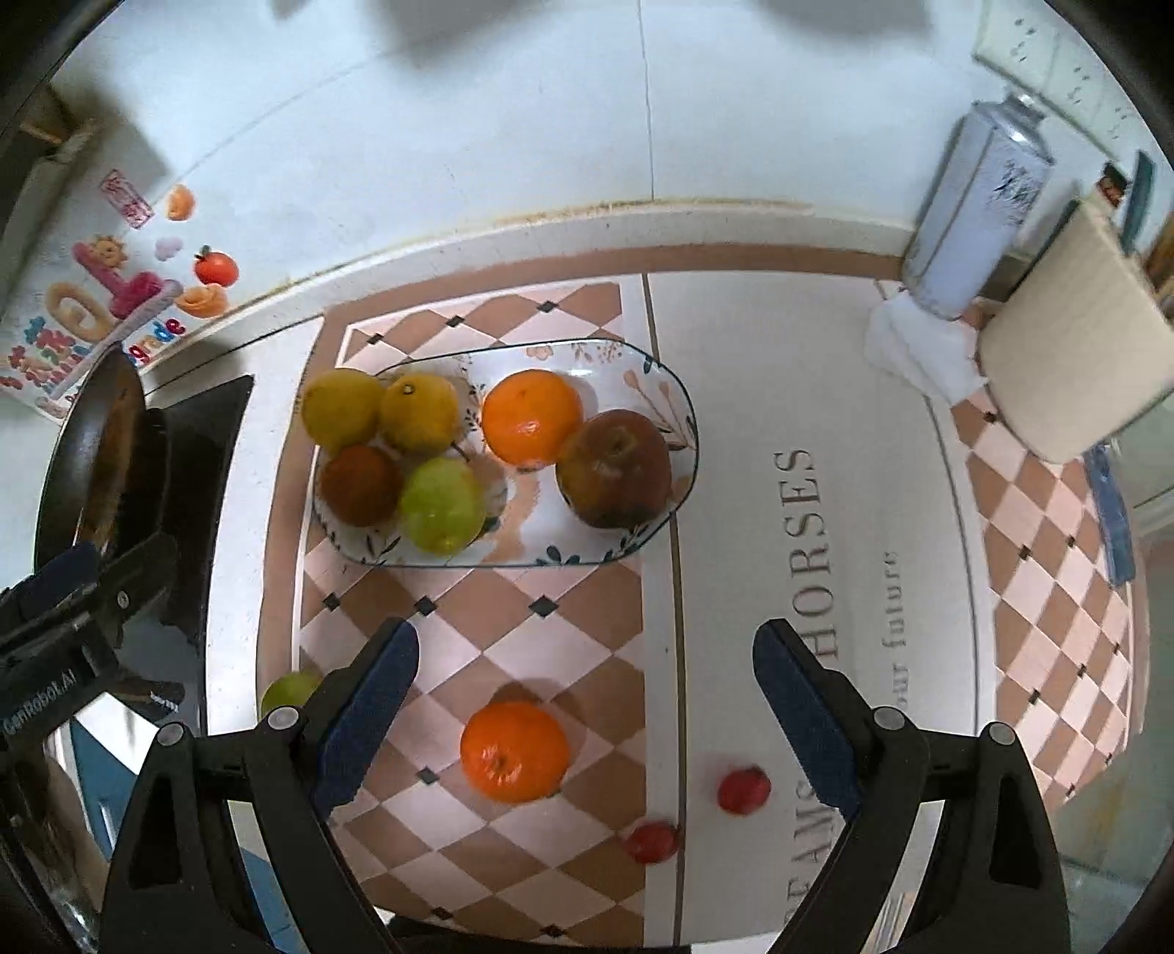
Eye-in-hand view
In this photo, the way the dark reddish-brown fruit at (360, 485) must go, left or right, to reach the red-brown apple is right.
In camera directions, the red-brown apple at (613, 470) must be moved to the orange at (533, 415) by 2 inches left, 1 inch up and 1 inch forward.
